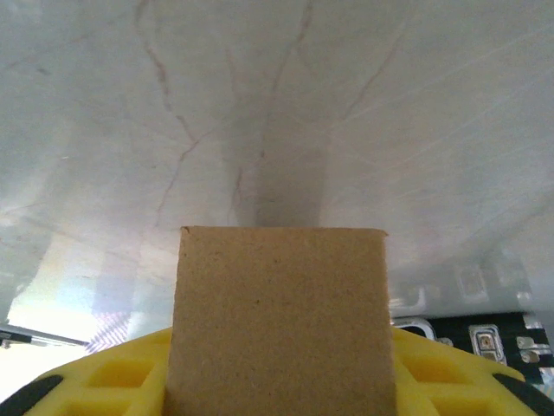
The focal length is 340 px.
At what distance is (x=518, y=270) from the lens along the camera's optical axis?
0.656 feet

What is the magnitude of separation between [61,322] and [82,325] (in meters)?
0.030

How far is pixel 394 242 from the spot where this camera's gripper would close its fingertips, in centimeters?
8.2

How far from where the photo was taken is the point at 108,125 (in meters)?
0.077

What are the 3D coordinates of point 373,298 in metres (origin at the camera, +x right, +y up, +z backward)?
(0.018, -0.016, -0.062)

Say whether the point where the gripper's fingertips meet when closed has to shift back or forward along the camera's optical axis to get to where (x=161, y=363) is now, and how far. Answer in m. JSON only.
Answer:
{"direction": "back", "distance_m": 0.024}

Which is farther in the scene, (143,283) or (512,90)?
(143,283)

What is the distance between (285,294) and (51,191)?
0.282 feet

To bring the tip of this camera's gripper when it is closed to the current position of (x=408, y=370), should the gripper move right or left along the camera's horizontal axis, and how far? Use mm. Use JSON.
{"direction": "right", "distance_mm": 25}

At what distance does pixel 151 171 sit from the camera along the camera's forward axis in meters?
0.095

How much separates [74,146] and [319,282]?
69 millimetres

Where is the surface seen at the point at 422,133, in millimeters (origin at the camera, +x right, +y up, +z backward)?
(36, 18, -81)

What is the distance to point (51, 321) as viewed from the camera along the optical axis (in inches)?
15.24

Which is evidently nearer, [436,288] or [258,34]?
[258,34]

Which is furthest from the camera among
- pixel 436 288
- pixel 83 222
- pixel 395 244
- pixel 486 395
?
pixel 436 288

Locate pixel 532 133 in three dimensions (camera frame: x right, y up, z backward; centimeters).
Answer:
(6.3, 1.8, -8.1)

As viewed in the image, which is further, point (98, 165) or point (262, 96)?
point (98, 165)

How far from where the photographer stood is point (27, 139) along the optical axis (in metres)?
0.082

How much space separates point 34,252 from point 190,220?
90mm

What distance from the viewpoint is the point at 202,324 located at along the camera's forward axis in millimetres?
61

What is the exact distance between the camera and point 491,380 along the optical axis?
61 millimetres

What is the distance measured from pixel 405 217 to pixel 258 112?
0.079 meters

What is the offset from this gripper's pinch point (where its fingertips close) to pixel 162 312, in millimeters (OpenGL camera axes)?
(-105, -63, -230)

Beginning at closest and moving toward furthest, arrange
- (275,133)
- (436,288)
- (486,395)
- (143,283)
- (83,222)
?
(486,395) → (275,133) → (83,222) → (143,283) → (436,288)

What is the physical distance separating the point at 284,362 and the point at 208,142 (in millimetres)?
53

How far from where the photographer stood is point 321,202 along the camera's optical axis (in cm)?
11.4

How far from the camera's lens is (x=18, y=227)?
0.432 ft
